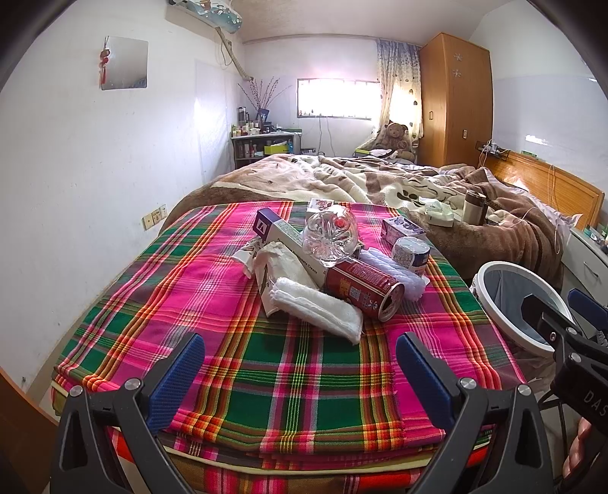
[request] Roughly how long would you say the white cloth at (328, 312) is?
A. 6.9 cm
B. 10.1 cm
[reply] B
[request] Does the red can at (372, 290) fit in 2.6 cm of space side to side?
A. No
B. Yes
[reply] A
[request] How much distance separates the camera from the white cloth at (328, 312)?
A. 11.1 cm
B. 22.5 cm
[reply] B
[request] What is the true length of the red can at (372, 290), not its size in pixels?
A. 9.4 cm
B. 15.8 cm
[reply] A
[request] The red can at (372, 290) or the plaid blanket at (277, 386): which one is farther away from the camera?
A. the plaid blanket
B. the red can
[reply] B
